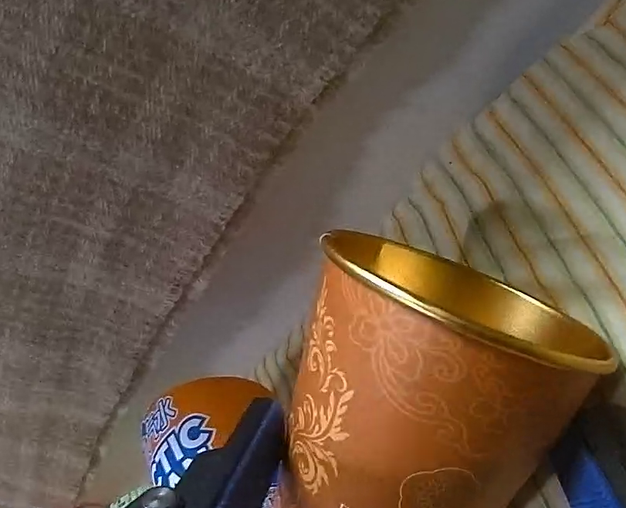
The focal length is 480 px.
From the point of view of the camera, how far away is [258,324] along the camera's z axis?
0.661 feet

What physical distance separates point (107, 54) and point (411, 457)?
0.12m

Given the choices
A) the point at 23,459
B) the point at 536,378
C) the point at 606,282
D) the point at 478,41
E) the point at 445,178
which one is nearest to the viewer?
the point at 536,378

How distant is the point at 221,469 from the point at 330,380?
29 millimetres

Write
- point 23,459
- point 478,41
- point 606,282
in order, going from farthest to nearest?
1. point 23,459
2. point 478,41
3. point 606,282

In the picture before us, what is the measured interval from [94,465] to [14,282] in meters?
0.15

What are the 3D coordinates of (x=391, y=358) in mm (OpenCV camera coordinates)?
(13, 18, 81)

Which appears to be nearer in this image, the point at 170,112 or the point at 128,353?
the point at 170,112

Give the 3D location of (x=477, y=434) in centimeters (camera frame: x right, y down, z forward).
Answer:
(2.9, 3.3, 7.8)

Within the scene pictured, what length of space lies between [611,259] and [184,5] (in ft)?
0.43

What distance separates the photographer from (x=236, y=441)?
9.7cm

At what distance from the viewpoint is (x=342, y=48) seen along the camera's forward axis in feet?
0.41

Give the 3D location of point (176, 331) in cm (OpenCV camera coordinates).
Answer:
(-5.7, 3.1, 18.9)

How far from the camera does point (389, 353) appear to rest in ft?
0.27

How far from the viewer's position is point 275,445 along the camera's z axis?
10.8cm

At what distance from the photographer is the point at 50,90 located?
0.11 meters

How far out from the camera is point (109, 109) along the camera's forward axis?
0.12 meters

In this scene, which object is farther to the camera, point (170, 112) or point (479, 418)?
point (170, 112)

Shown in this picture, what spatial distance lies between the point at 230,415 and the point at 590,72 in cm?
17.0

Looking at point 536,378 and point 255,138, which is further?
point 255,138

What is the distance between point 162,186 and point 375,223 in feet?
0.27

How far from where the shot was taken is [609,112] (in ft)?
0.39

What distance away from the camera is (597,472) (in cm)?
7.3
